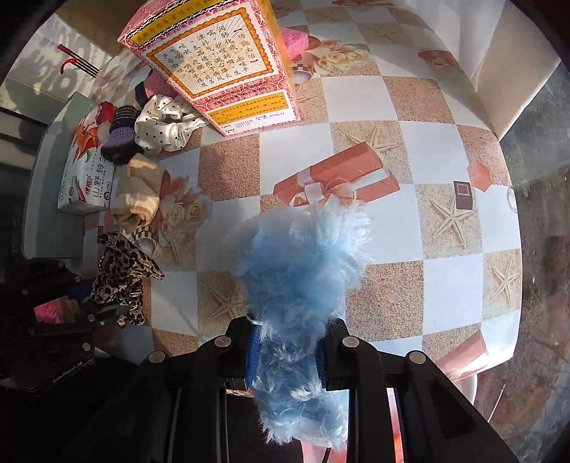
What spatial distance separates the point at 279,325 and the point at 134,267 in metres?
0.127

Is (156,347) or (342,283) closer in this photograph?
(342,283)

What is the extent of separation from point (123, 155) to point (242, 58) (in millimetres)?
210

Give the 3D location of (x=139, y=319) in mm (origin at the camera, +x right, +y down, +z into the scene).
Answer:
(-152, 78, 181)

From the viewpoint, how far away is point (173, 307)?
196mm

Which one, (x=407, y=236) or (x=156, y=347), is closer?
(x=407, y=236)

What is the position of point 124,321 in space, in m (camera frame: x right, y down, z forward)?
(-0.158, 0.075, 0.162)

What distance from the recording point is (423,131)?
156 mm

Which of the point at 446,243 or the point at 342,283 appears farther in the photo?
the point at 446,243

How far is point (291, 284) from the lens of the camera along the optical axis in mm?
96

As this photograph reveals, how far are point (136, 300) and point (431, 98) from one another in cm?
35.0

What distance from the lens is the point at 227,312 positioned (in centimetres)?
18.3

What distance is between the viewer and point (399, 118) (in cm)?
16.2

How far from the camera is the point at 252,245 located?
0.343 feet

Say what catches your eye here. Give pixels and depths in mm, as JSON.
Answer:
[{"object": "patterned table", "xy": [392, 142], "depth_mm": 163}, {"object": "fluffy light-blue scrunchie", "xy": [303, 263], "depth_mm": 98}, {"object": "tall red-and-yellow printed box", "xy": [217, 67], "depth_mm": 102}]

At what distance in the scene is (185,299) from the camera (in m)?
0.194

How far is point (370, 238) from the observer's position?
164mm
